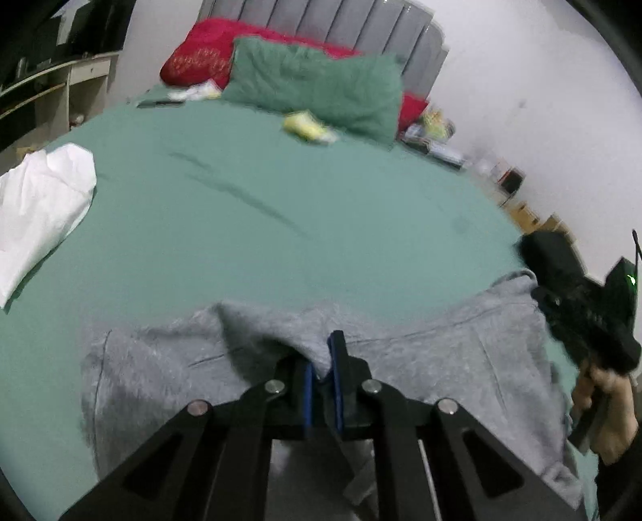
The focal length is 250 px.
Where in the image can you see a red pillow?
(203,50)

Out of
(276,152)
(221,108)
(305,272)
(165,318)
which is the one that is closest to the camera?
(165,318)

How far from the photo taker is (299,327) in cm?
11.2

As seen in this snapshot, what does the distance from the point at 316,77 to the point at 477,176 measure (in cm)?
172.2

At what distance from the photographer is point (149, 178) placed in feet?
0.89

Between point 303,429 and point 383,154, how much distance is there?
0.76 m

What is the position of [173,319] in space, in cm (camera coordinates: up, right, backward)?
(-4.2, -10.8, -15.4)

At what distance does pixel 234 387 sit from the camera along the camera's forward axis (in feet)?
0.41

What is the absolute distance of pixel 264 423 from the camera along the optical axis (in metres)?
0.06

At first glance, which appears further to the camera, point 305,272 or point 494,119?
point 494,119

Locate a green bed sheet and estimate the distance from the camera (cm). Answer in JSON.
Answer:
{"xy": [280, 240], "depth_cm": 25.8}

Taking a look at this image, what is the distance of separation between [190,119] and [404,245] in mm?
576

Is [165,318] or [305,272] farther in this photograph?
[305,272]

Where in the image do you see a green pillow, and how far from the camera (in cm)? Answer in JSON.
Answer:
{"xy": [316, 92], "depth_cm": 69.3}

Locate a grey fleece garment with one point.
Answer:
[421,362]

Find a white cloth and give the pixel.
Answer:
(38, 208)

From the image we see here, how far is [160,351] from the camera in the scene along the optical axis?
0.12 metres

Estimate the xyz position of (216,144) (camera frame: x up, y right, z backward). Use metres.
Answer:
(0.219, -0.194, -0.399)

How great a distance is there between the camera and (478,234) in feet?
1.64

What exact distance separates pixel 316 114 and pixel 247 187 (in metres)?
0.57

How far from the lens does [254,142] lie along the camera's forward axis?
1.480ft

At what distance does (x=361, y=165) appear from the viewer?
0.53 metres
